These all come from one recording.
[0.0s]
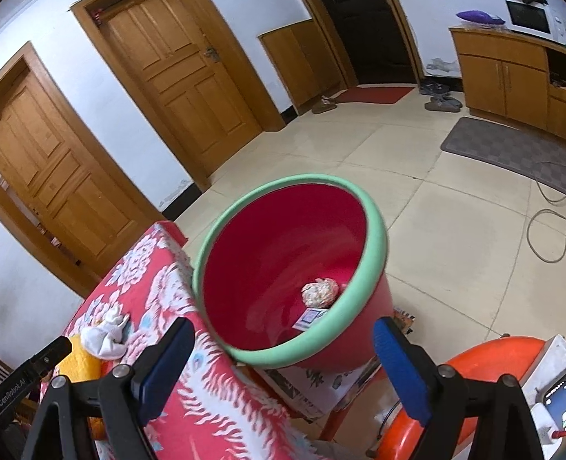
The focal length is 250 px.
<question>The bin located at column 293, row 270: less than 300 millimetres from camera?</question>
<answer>no</answer>
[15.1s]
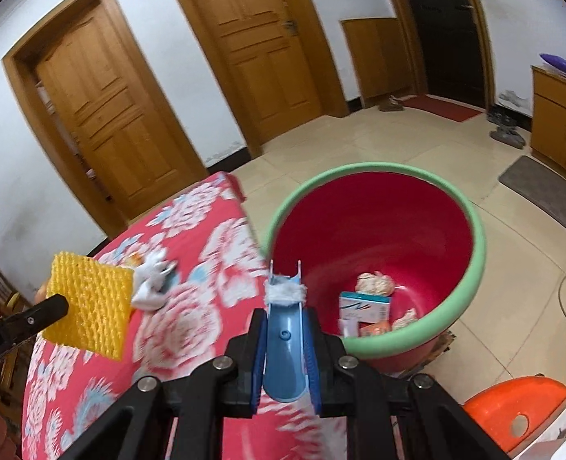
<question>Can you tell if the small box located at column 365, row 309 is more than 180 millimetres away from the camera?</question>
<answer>yes</answer>
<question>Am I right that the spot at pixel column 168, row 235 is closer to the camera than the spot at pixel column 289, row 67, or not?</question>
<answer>yes</answer>
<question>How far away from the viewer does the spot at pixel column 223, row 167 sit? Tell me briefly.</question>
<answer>About 1874 millimetres from the camera.</answer>
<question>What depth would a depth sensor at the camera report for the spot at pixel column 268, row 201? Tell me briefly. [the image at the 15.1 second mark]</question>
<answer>About 1394 millimetres.</answer>
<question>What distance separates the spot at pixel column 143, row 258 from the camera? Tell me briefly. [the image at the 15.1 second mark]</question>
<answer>Maybe 334 millimetres.</answer>
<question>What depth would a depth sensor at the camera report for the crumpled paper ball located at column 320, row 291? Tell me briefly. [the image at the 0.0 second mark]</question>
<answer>Close to 454 millimetres.</answer>
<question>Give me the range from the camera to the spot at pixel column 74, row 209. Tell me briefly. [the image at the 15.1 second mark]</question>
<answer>About 1445 millimetres.</answer>
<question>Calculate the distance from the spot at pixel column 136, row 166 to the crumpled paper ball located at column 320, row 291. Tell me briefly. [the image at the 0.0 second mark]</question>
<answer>Best guess: 1679 millimetres.</answer>
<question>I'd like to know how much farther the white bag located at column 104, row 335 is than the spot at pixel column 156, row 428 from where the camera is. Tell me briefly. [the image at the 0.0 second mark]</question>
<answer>Approximately 83 millimetres.</answer>
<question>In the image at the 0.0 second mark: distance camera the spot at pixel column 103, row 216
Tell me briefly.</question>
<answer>The spot at pixel column 103, row 216 sits about 1686 millimetres away.</answer>
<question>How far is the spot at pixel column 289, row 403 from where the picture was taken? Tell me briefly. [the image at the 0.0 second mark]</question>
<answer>That's 366 millimetres.</answer>
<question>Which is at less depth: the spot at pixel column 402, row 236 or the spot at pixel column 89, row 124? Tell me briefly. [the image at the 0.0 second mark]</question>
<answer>It's the spot at pixel column 402, row 236.</answer>
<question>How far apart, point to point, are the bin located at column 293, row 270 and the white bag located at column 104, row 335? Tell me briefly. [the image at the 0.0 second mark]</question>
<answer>About 336 millimetres, straight-line.</answer>
